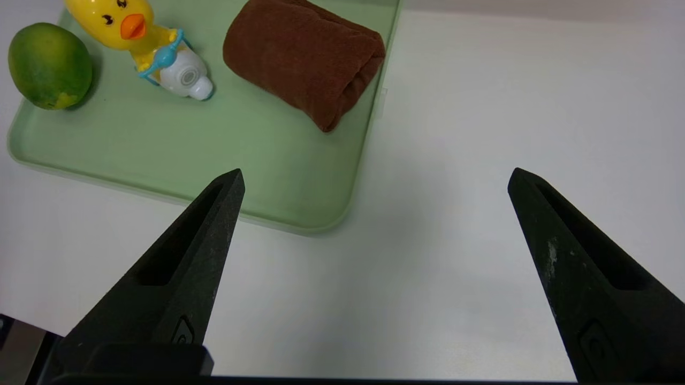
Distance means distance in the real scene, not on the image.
[request] Please determine how far apart the spot at (355, 108) and the spot at (557, 74) are. Answer in a sentence.
[reply] Measured in 3D, the distance from the spot at (355, 108) to the spot at (557, 74) is 16.9 cm.
[request] The spot at (427, 59) and the spot at (613, 162): which of them is farther from the lens? Answer in a sentence.
[reply] Of the spot at (427, 59) and the spot at (613, 162), the one with the larger depth is the spot at (427, 59).
[request] The spot at (176, 320) vs the spot at (355, 108): is the first one farther from the camera? (Y/N)
[reply] N
[request] Work out how far the spot at (557, 74) is from the camera's viewpoint. Answer in a sentence.
[reply] Along the camera's viewing axis, the spot at (557, 74) is 28.3 cm out.
[request] is the camera less than 58 cm away from the spot at (433, 212)
(Y/N)
[reply] Y
[request] how far away is the spot at (225, 55) from the camera in this shot
Answer in a sentence.
[reply] In camera coordinates, the spot at (225, 55) has a depth of 29.8 cm.
